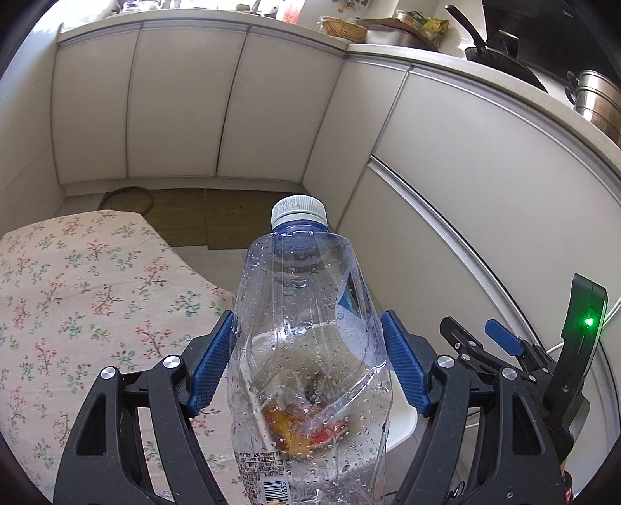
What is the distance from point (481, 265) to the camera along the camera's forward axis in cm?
38.6

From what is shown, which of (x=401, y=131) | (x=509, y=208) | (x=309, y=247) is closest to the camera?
(x=309, y=247)

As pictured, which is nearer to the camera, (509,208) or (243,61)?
(509,208)

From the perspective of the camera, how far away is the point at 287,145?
0.947m

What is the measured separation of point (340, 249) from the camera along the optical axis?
110 millimetres

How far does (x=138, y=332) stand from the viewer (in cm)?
25.2

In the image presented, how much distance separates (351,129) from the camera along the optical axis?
0.742m

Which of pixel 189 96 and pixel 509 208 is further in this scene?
pixel 189 96

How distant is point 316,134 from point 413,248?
26.90 inches

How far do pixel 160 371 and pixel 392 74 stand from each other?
80.8 centimetres

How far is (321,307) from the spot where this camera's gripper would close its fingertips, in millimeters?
44

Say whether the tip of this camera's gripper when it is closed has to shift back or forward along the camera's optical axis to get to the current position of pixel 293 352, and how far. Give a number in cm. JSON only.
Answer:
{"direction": "back", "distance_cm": 5.1}

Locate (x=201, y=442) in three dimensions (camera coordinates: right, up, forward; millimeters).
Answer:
(-123, -212, 186)

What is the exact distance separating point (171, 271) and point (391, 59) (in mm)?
812

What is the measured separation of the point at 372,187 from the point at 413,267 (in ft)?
0.895

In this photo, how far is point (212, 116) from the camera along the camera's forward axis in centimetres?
73.8

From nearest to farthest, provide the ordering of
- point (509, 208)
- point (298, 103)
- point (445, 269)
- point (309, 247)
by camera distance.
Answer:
point (309, 247)
point (509, 208)
point (445, 269)
point (298, 103)

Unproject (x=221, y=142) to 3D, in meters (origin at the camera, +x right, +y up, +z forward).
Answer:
(-0.354, 0.444, 0.829)

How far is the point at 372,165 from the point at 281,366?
27.36 inches

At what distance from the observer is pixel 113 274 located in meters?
0.290

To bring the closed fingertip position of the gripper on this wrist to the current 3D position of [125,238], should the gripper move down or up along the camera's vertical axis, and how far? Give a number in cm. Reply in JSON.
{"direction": "up", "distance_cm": 6.5}

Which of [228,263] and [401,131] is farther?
[228,263]

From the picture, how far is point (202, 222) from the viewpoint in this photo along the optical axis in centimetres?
82.7

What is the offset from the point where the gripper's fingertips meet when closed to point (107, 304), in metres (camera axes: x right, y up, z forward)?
(-0.302, -0.040, 0.124)

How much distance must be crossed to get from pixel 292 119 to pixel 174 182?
566mm

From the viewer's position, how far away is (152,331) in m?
0.262

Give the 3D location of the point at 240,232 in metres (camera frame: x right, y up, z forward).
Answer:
(-0.259, 0.081, 0.855)
